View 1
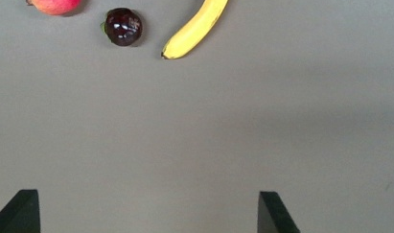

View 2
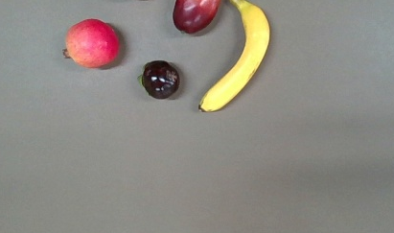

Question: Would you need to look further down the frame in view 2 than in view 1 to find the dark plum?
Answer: yes

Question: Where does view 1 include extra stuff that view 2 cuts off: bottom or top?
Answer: bottom

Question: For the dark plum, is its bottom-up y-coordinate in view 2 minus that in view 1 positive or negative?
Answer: negative

